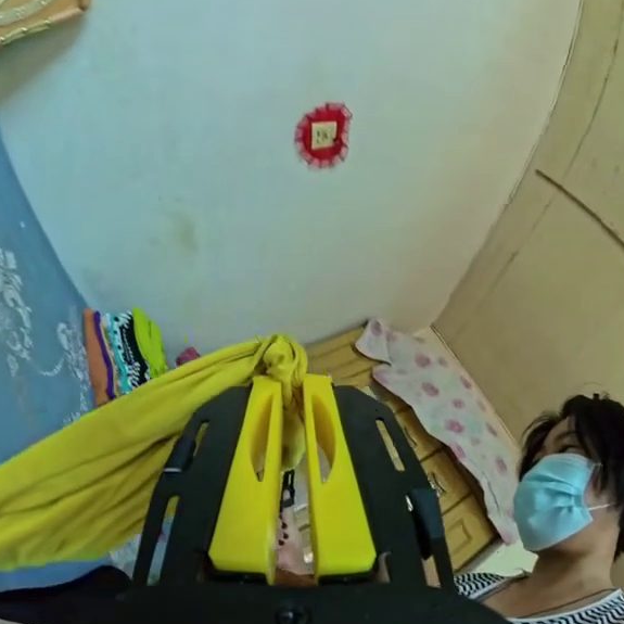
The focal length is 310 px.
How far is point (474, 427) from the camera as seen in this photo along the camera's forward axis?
9.183ft

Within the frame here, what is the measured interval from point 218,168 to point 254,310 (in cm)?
130.0

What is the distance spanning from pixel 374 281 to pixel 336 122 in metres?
1.727

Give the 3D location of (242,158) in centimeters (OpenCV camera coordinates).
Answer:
(-37.8, -89.5, 165.6)

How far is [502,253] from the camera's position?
11.210 feet

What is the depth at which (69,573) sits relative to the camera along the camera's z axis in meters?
0.457

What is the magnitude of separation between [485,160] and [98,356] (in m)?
3.449

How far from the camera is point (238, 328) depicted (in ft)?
8.783

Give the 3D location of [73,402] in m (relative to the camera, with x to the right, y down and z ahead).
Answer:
(-0.998, 0.321, 0.989)

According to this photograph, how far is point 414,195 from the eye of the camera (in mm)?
2508

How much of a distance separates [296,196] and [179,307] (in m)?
1.150

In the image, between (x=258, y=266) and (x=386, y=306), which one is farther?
(x=386, y=306)

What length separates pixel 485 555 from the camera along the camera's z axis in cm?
206.5

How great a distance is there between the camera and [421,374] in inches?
128.03

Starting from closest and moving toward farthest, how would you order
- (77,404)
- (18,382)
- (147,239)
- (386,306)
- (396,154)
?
(18,382)
(77,404)
(147,239)
(396,154)
(386,306)

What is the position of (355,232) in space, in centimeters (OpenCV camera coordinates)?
(35.9, -66.4, 253.0)

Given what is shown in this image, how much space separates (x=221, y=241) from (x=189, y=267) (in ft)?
0.920

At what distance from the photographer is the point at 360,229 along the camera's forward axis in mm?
2536

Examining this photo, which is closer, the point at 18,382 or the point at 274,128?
the point at 18,382

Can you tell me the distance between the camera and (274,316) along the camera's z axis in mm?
2811

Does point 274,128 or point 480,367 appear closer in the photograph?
point 274,128

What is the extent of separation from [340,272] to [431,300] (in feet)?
6.153

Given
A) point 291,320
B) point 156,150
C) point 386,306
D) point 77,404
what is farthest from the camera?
point 386,306
